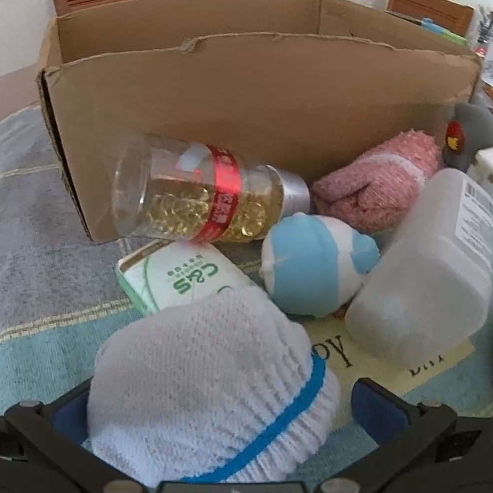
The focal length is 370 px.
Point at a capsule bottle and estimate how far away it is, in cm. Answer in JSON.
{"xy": [206, 195], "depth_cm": 14.7}
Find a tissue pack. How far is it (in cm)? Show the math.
Position in the image: (181, 277)
Endpoints: (121, 286), (226, 257)
Apparent span = √((226 - 121)² + (286 - 257)²) = 109 px
True span ≈ 5.1 cm
Depth = focal length × true span / apparent span = 370 × 5.1 / 109 = 17.3 cm
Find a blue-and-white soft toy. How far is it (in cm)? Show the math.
Position in the image: (311, 267)
Endpoints: (267, 234), (355, 292)
Apparent span = √((355 - 267)² + (292 - 234)²) = 105 px
True span ≈ 4.4 cm
Depth = focal length × true span / apparent span = 370 × 4.4 / 105 = 15.5 cm
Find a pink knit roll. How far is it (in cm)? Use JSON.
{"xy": [375, 190], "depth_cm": 16.3}
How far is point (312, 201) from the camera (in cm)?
21.1
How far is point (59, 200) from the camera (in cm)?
22.1
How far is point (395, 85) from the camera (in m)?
0.179
